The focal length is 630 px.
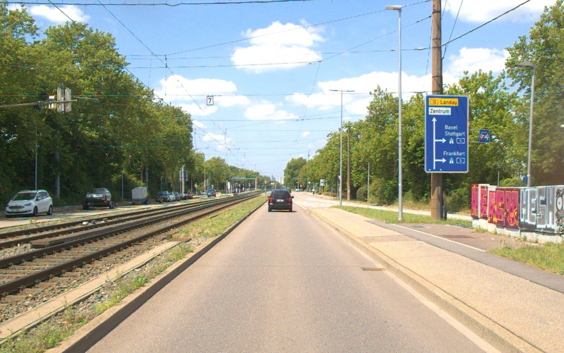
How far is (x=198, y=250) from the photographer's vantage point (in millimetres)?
14401

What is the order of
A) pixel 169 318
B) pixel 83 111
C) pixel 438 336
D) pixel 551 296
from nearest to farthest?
pixel 438 336 < pixel 169 318 < pixel 551 296 < pixel 83 111

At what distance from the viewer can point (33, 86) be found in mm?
48603

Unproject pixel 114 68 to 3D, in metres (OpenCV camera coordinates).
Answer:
(-18.42, -11.31, 70.68)

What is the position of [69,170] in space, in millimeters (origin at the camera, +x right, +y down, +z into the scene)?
(-23192, -566, 69924)

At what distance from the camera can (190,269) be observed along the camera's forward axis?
12188 millimetres

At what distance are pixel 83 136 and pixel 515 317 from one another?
211 feet

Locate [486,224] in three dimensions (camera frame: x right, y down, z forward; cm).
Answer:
(665, 148, 2045)

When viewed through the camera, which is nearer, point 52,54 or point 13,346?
point 13,346

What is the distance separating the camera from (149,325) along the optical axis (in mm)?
7025

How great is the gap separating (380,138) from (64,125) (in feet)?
116

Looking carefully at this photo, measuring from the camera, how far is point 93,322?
6.59 m

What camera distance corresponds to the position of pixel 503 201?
60.9 ft

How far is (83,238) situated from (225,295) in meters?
12.5

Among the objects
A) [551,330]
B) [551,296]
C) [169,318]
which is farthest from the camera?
[551,296]

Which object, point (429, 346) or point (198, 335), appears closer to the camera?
point (429, 346)

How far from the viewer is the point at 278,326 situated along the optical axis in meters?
7.08

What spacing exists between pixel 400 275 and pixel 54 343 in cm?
729

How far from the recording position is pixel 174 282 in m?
10.5

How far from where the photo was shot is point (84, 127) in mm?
67378

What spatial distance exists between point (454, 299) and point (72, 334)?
475cm

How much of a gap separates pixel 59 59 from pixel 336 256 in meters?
49.9

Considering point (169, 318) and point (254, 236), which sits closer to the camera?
point (169, 318)
